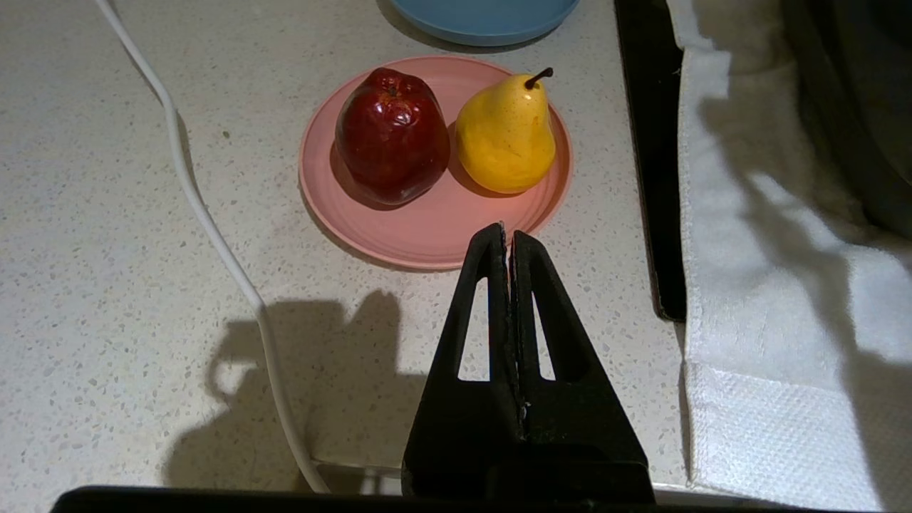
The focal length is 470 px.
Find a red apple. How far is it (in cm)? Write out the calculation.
Pixel: (390, 127)
Endpoints: (363, 82), (425, 192)
Apparent size = sqrt((425 - 363)^2 + (192 - 82)^2) = 126 px
Physical size: about 7.7 cm
Distance = focal length * physical size / apparent size = 470 * 7.7 / 126 = 28.7 cm
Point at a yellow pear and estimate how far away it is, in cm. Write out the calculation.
Pixel: (504, 137)
Endpoints: (503, 80), (507, 193)
Apparent size = sqrt((507 - 503)^2 + (193 - 80)^2) = 113 px
Physical size: about 7.5 cm
Distance = focal length * physical size / apparent size = 470 * 7.5 / 113 = 31.2 cm
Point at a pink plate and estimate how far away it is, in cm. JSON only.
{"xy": [416, 236], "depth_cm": 32.4}
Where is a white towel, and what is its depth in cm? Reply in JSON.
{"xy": [799, 348], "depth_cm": 29.3}
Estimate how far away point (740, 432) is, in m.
0.272
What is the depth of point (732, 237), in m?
0.332
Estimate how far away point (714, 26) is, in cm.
44.0
